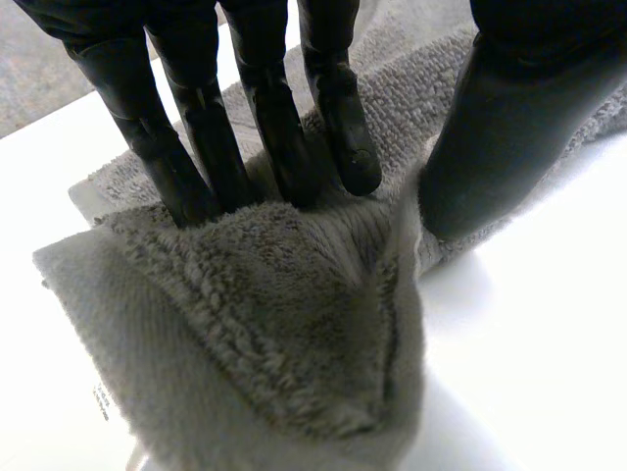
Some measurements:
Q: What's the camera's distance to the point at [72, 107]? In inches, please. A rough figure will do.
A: It's about 20 inches away.
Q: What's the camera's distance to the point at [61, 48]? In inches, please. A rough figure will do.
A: It's about 20 inches away.
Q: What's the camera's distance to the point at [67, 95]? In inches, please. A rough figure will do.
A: It's about 21 inches away.
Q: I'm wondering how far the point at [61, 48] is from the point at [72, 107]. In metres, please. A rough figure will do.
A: ~0.08 metres
